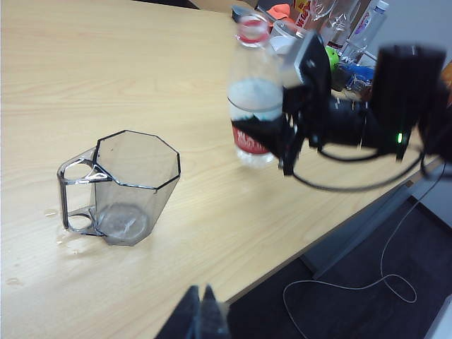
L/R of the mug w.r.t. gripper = Left.
